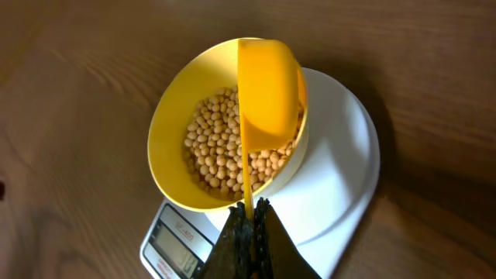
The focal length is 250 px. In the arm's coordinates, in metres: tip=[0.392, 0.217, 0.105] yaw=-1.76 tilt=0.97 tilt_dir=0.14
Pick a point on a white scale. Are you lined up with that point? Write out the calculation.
White scale: pixel (321, 201)
Going straight down, the gripper lands at: (298, 245)
Gap right in the image ≈ 0.019 m
Gap up in the image ≈ 0.025 m
Image right, in the arm's axes = (cos(yaw), sin(yaw)) = (cos(-1.76), sin(-1.76)) = (-0.188, -0.982)
Image up, in the arm's axes = (-sin(yaw), cos(yaw)) = (0.982, -0.188)
Move = gap right * image right + gap up * image up = 0.019 * (-0.188, -0.982) + 0.025 * (0.982, -0.188) = (0.021, -0.023) m
New position = tip + move = (0.392, 0.217) + (0.021, -0.023) = (0.413, 0.194) m
Distance to move = sqrt(0.021^2 + (-0.023)^2) = 0.031 m
Lined up (within 0.02 m)? 0.031 >= 0.02, so no
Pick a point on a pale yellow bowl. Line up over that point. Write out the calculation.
Pale yellow bowl: pixel (209, 74)
Going straight down, the gripper lands at: (298, 245)
Gap right in the image ≈ -0.047 m
Gap up in the image ≈ 0.120 m
Image right, in the arm's axes = (cos(yaw), sin(yaw)) = (cos(-1.76), sin(-1.76)) = (-0.188, -0.982)
Image up, in the arm's axes = (-sin(yaw), cos(yaw)) = (0.982, -0.188)
Move = gap right * image right + gap up * image up = -0.047 * (-0.188, -0.982) + 0.120 * (0.982, -0.188) = (0.127, 0.024) m
New position = tip + move = (0.392, 0.217) + (0.127, 0.024) = (0.519, 0.241) m
Distance to move = sqrt(0.127^2 + 0.024^2) = 0.129 m
Lined up before moving (within 0.02 m)? 0.129 >= 0.02, so no
